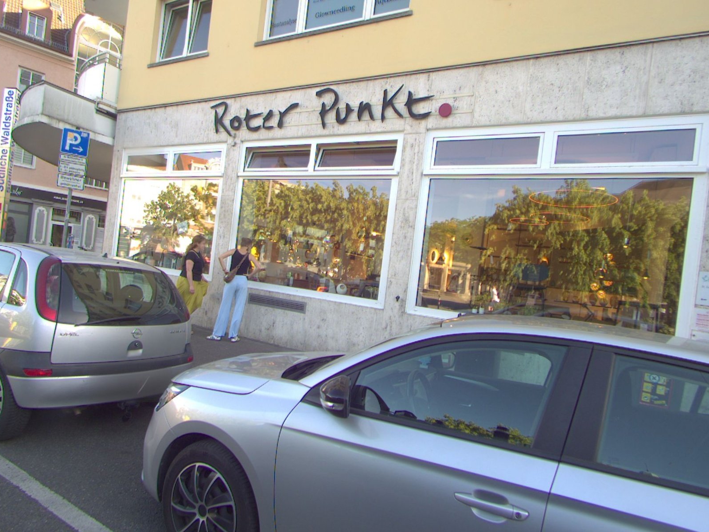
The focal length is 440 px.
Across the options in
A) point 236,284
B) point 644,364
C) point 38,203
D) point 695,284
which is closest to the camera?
point 644,364

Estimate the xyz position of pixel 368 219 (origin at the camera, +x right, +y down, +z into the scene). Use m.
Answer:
(0.39, -1.33, 13.06)

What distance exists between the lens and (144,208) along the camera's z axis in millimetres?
10499

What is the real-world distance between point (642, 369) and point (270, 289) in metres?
6.59

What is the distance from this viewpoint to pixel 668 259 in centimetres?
767

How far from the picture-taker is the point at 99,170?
13.6 metres

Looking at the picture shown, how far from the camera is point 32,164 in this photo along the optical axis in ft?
75.0

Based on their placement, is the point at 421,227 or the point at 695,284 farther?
the point at 421,227

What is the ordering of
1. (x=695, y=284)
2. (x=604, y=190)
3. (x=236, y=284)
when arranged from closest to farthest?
(x=695, y=284), (x=604, y=190), (x=236, y=284)

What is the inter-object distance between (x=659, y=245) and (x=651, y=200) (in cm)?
204

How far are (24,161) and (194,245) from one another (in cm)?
2202

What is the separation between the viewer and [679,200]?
726 cm

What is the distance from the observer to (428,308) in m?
6.33

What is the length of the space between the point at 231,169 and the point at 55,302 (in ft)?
17.8

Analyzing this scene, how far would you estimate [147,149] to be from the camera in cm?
945

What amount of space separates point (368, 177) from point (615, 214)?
887cm

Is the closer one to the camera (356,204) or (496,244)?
(356,204)

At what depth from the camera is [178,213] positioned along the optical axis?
1136 centimetres

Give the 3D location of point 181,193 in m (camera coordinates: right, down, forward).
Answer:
(-4.58, -1.85, 11.37)

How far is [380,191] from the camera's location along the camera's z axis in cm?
1284

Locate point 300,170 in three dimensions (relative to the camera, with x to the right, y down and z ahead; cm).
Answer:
(-94, -158, 755)

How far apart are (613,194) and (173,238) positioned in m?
8.17

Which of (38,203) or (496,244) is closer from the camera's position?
(496,244)
